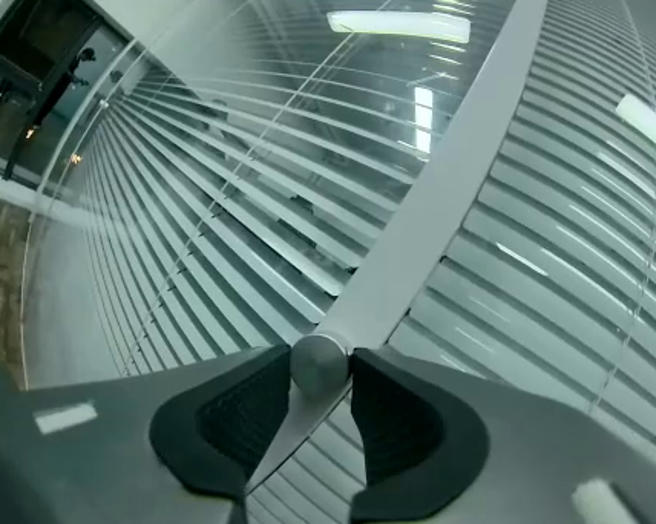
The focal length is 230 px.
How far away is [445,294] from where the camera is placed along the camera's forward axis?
12.5 centimetres

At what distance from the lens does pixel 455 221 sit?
0.118 m

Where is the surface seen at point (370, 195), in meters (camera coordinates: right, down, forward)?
(0.030, -0.047, 0.156)

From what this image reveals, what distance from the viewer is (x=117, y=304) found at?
246 mm

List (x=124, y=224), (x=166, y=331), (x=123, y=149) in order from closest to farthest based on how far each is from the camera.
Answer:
1. (x=166, y=331)
2. (x=124, y=224)
3. (x=123, y=149)

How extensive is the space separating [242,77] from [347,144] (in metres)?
0.223

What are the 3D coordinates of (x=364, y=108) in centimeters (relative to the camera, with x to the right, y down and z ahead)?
(3.1, -13.1, 17.2)

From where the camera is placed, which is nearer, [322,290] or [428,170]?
[428,170]

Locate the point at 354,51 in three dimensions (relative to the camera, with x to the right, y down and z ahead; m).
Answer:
(0.029, -0.225, 0.190)

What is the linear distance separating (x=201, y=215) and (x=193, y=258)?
45 millimetres

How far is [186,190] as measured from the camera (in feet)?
0.773

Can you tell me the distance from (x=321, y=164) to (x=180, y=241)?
0.552ft

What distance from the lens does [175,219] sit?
0.758ft

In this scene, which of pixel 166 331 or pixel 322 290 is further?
pixel 166 331

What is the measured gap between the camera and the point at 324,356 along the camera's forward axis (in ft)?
0.347

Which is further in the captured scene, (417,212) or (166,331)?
(166,331)

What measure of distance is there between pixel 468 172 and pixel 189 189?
0.270 m

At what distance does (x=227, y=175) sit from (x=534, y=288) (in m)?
0.266

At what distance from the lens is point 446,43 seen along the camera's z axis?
15.5cm

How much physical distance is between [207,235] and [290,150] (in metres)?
0.112

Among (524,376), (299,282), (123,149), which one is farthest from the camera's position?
(123,149)

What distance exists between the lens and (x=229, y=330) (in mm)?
179

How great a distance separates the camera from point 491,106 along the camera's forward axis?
106 millimetres
